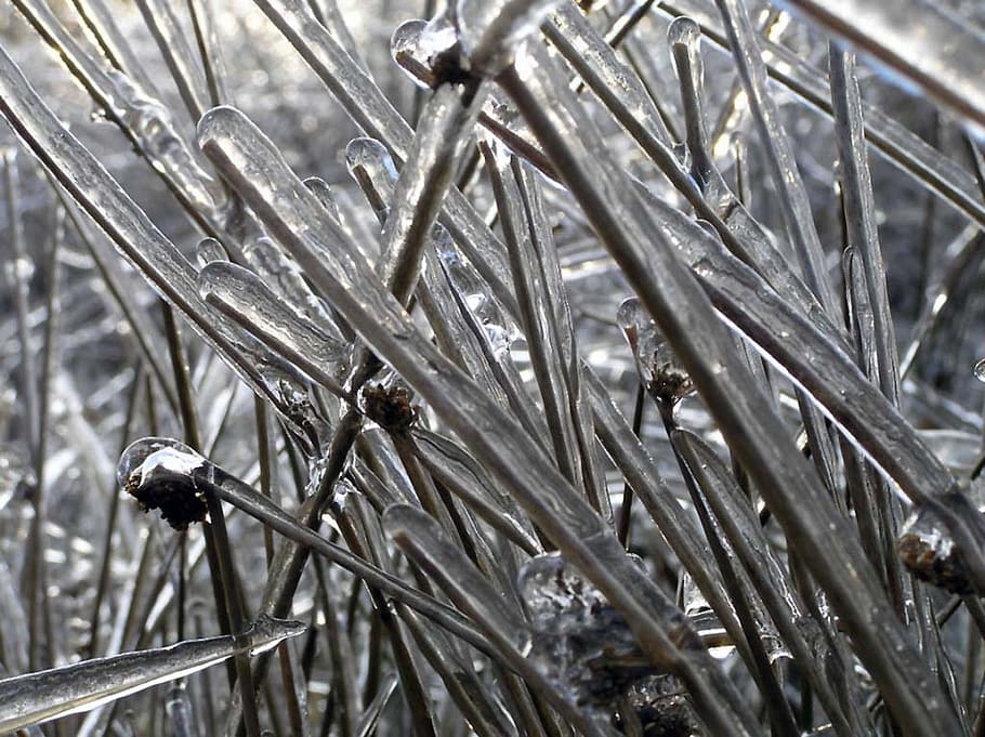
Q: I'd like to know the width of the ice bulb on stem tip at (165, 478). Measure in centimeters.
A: 0.9 centimeters
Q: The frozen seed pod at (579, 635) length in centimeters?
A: 1.8 centimeters
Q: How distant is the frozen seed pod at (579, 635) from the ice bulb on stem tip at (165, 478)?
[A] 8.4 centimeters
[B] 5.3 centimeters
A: B
